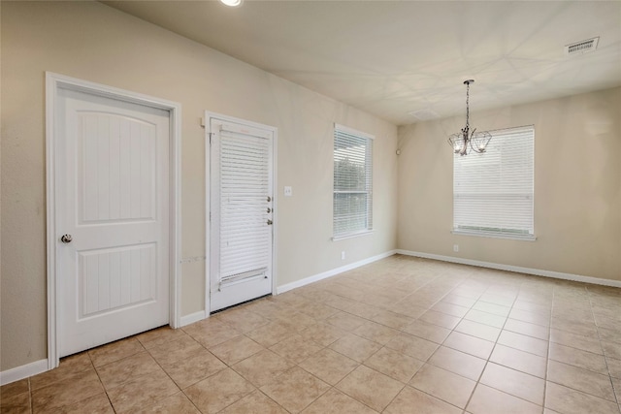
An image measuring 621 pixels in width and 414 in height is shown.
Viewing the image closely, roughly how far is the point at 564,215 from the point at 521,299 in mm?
1835

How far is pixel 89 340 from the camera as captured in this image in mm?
2340

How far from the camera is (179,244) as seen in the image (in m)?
2.76

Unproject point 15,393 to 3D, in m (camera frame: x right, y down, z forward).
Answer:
(-1.93, 1.21, 1.83)

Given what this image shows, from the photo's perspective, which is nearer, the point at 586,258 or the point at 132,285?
the point at 132,285

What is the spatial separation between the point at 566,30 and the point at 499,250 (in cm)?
348

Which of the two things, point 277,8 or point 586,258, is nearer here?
point 277,8

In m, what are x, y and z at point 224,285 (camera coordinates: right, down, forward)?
(-0.96, 0.88, 3.15)

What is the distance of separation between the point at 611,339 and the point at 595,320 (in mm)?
476

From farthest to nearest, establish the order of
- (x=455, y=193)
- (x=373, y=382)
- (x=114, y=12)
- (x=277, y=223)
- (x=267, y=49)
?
(x=455, y=193)
(x=277, y=223)
(x=267, y=49)
(x=114, y=12)
(x=373, y=382)

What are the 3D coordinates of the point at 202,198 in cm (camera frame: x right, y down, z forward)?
(-112, -9, 292)

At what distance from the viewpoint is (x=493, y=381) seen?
1.96 meters

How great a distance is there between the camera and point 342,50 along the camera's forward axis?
9.85 ft

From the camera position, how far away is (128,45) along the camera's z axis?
95.3 inches

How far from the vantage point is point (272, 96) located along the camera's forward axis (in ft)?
11.7

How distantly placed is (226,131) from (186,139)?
464 mm

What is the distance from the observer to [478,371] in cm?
207

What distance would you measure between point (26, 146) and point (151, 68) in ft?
3.81

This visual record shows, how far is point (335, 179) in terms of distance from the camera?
458cm

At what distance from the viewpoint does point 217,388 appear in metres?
1.90

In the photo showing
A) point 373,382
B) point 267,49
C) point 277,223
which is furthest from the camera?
point 277,223

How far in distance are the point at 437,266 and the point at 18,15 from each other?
19.4 ft

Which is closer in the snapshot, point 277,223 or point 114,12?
point 114,12
